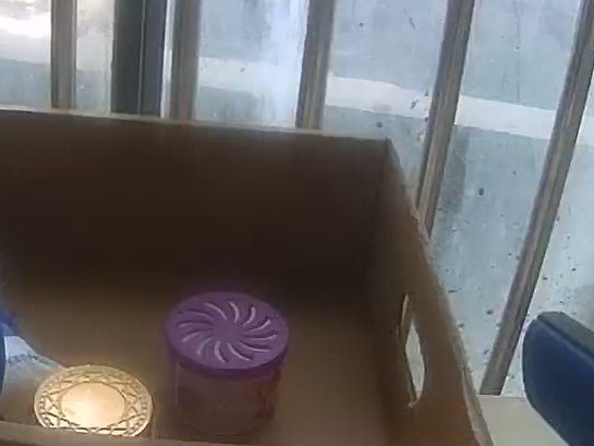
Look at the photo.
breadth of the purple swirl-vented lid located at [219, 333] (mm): 73
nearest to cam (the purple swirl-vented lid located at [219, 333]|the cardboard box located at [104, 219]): purple swirl-vented lid
